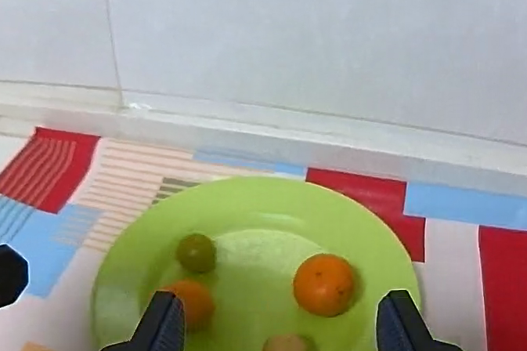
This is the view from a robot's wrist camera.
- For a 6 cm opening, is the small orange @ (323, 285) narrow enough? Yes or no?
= yes
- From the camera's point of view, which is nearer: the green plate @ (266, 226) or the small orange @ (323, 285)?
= small orange
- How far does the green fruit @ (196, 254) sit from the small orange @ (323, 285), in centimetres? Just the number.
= 9.1
